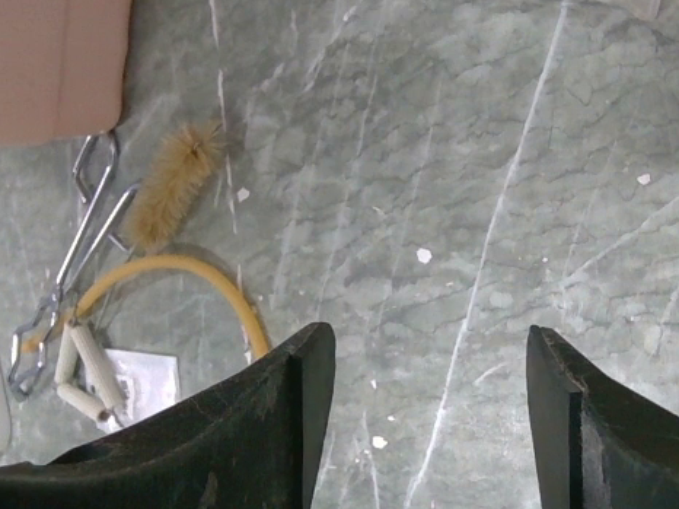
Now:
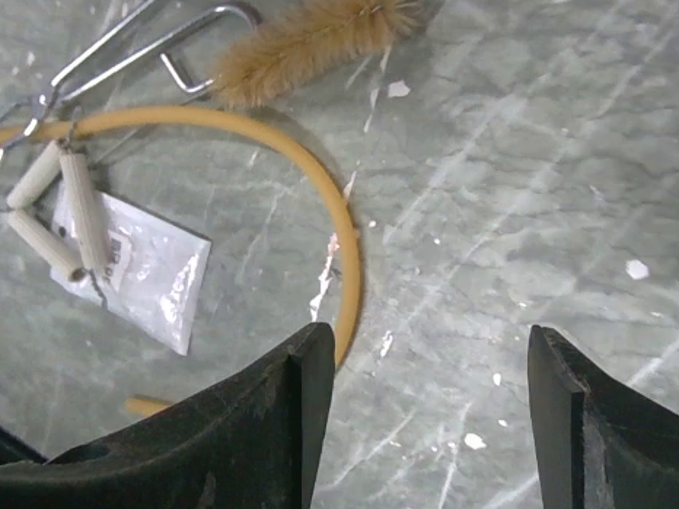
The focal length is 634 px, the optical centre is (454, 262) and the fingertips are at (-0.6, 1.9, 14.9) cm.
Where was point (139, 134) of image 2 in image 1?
[115, 297]
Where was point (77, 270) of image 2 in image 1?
[102, 412]
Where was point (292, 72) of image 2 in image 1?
[170, 211]
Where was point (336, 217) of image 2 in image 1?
[236, 303]
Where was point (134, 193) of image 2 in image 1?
[125, 341]
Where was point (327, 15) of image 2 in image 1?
[168, 163]
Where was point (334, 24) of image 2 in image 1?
[175, 167]
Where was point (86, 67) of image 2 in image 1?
[73, 263]
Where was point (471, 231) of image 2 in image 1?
[317, 275]
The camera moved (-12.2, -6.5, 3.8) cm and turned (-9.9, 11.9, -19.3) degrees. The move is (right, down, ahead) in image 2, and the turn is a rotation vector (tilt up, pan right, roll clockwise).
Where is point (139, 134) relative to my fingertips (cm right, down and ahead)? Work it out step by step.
Match in image 1: (115, 297)
Lens distortion: small
Corrected for the turn = (115, 297) rotated by (9.9, -11.9, 19.3) degrees = (-58, 26)
Disparity in x = -58 - 139 = -197 px
Pixels from centre = -58 - 454 = -512 px
Depth = (focal length × move right - pixels from centre × move ahead) / disparity = (634 × (-12.2) - (-512) × 3.8) / (-197) = (-7734.8 - (-1945.6)) / (-197) = -5789.2 / (-197) = 29.4 cm
Right of the camera = (x - centre x) × depth / focal length = (139 - 454) × 29.4 / 634 = -14.6 cm
Down from the camera = (y - centre y) × depth / focal length = (134 - 262) × 29.4 / 634 = -5.9 cm
From the fingertips = (right, down, depth) - fingertips = (-14.6, -5.9, 29.4) - (-0.6, 1.9, 14.9) = (-14.0, -7.8, 14.5) cm
Between the fingers? no
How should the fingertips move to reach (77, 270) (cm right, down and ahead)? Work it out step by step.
Match in image 1: (102, 412)
Lens distortion: small
Corrected for the turn = (102, 412) rotated by (9.9, -11.9, 19.3) degrees = (-106, 150)
Disparity in x = -106 - 77 = -183 px
Pixels from centre = -106 - 454 = -560 px
Depth = (focal length × move right - pixels from centre × move ahead) / disparity = (634 × (-12.2) - (-560) × 3.8) / (-183) = (-7734.8 - (-2128)) / (-183) = -5606.8 / (-183) = 30.6 cm
Right of the camera = (x - centre x) × depth / focal length = (77 - 454) × 30.6 / 634 = -18.2 cm
Down from the camera = (y - centre y) × depth / focal length = (270 - 262) × 30.6 / 634 = 0.4 cm
From the fingertips = (right, down, depth) - fingertips = (-18.2, 0.4, 30.6) - (-0.6, 1.9, 14.9) = (-17.6, -1.5, 15.7) cm
Between the fingers? no
